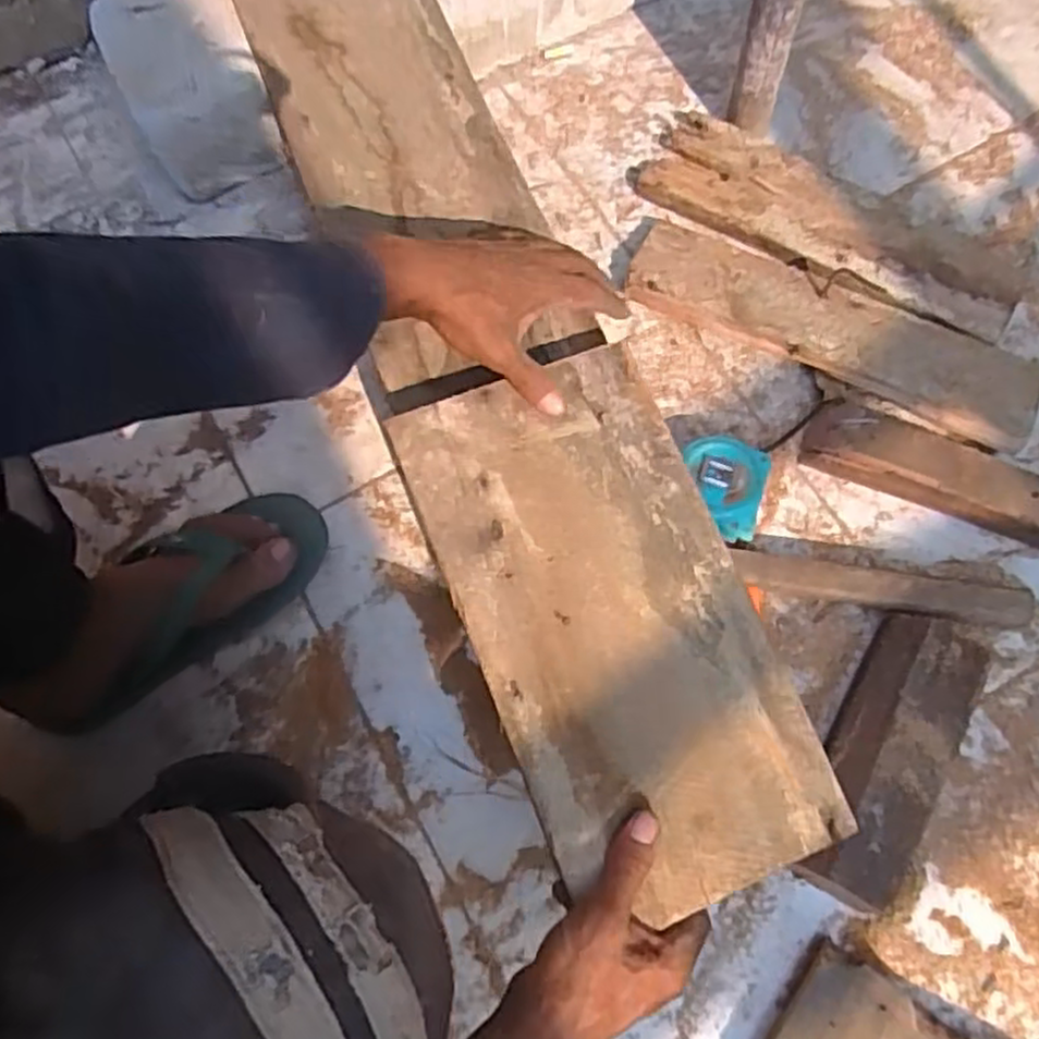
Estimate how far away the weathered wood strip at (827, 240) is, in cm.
73.1
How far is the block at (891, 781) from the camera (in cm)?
57.1
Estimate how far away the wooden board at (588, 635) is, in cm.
49.4
